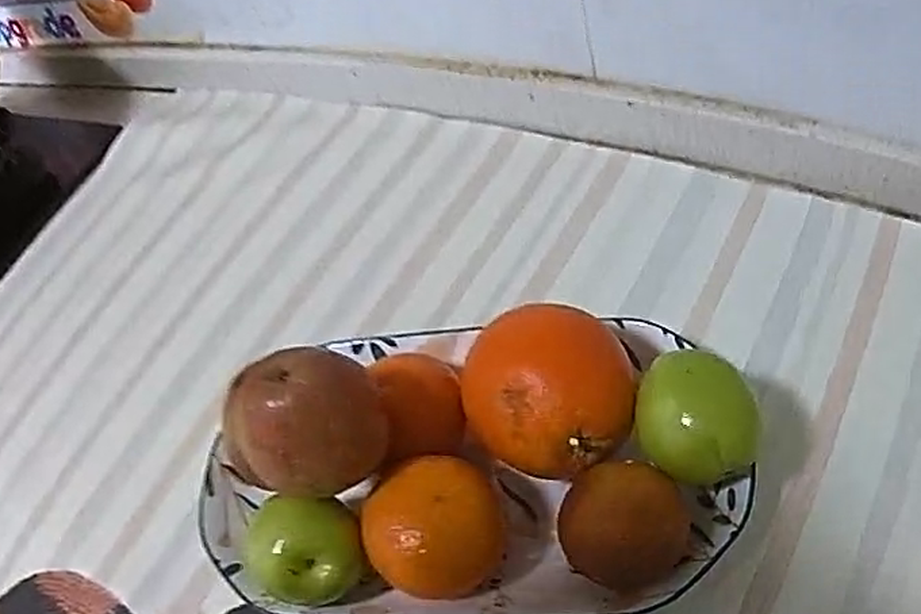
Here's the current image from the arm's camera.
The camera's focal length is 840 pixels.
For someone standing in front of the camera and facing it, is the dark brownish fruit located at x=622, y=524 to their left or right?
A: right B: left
B
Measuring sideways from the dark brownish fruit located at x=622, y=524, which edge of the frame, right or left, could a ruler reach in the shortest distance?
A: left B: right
B
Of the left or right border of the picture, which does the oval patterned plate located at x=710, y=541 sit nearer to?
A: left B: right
B
